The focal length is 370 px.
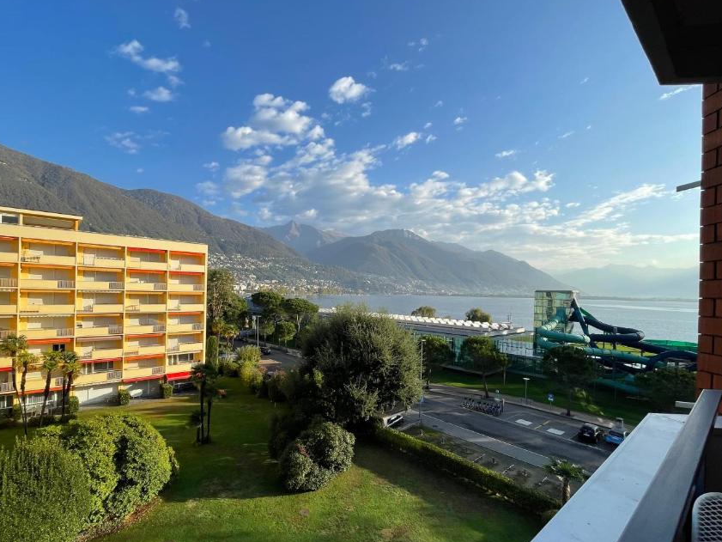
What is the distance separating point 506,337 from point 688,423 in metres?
48.5

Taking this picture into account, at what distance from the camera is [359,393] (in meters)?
16.9

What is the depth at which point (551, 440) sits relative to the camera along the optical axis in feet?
64.9

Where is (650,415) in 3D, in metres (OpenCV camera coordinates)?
(2.25, 1.15, 2.99)

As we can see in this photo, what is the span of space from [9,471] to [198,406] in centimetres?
1552

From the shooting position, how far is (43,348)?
2053 centimetres

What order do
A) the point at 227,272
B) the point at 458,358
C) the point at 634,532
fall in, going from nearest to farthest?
1. the point at 634,532
2. the point at 458,358
3. the point at 227,272

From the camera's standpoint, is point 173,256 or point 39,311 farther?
point 173,256

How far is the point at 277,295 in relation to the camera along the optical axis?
53.3 meters

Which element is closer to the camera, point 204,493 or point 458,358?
point 204,493

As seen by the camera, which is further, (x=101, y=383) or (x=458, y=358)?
(x=458, y=358)

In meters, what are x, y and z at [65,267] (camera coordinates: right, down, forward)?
(-17.98, -0.14, 21.30)

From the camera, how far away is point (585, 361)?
25.6m

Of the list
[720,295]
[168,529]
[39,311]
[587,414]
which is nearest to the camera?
[720,295]

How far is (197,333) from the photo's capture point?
89.2 feet

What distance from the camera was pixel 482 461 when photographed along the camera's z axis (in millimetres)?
16339

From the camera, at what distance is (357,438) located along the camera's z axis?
1835cm

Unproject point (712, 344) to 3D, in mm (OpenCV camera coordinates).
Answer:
(3417, 745, 3818)

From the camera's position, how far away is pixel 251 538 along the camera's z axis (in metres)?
10.3

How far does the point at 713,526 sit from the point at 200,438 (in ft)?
62.7

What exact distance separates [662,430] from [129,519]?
14.2 m

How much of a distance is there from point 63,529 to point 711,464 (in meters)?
12.5

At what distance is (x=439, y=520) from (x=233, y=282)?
48504mm
